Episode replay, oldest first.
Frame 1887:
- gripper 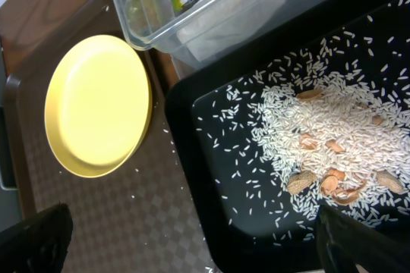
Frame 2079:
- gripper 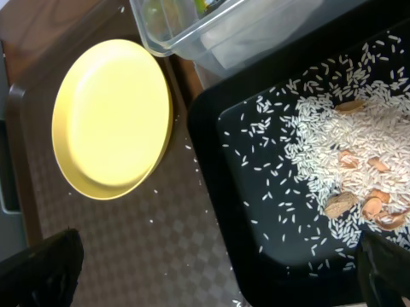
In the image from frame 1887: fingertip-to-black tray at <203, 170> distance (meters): 0.16
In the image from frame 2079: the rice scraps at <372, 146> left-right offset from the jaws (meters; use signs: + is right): +0.12
